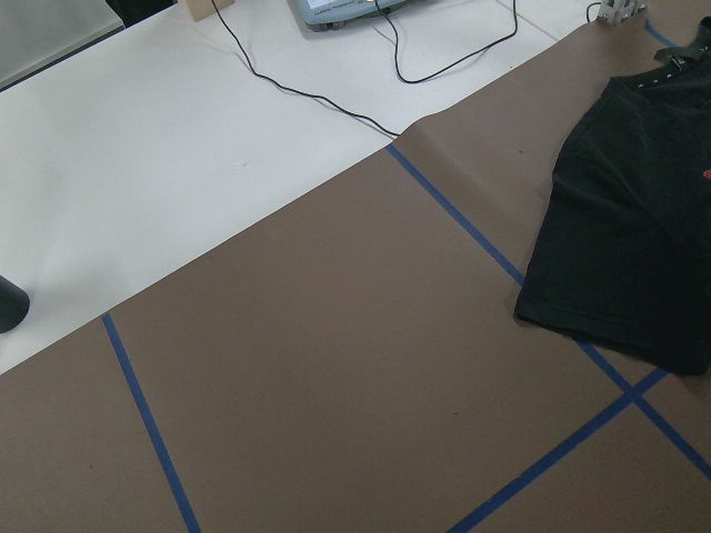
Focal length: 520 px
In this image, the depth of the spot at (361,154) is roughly 81.3 cm.
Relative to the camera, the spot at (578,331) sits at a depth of 51.8 cm.
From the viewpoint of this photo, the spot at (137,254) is 77.1 cm away.
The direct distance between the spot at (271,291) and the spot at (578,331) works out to 32.8 cm.
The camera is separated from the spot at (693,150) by 60.1 cm.
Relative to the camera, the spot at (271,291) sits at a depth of 58.8 cm.
